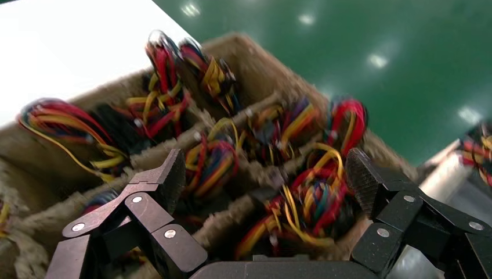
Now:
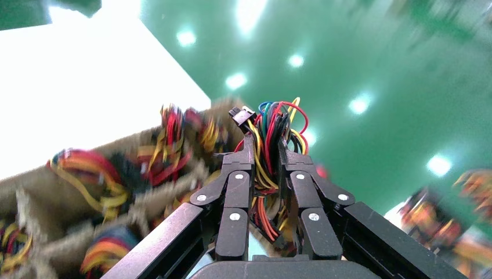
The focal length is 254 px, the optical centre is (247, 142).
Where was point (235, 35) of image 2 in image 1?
out of view
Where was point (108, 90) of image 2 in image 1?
[115, 57]
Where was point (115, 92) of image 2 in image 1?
[123, 58]
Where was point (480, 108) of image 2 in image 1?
out of view
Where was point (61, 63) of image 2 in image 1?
[64, 32]
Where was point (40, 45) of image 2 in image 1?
[41, 15]
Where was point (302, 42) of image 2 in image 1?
out of view
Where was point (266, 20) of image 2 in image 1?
out of view
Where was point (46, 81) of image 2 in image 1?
[51, 52]
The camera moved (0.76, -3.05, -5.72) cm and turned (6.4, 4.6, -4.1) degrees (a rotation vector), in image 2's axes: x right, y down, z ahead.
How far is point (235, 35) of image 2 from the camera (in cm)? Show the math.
Match in image 1: out of view, so can't triangulate
Depth by eye ≈ 227.8 cm
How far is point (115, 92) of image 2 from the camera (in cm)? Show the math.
Match in image 1: (123, 58)
Lens distortion: small
With the camera's turn undone = (123, 58) rotated by (-6.4, -4.6, 4.1) degrees = (107, 76)
Shift in y = 76 − 92 = -16 px
Pixels from centre = 76 − 142 = -66 px
Depth = (focal length × move down − pixels from centre × move ahead) ÷ shift = (254 × (-3.05) − (-66) × (-5.72)) ÷ (-16) = (-774.7 − 377.52) ÷ (-16) = -1152.22 ÷ (-16) = 72.0 cm
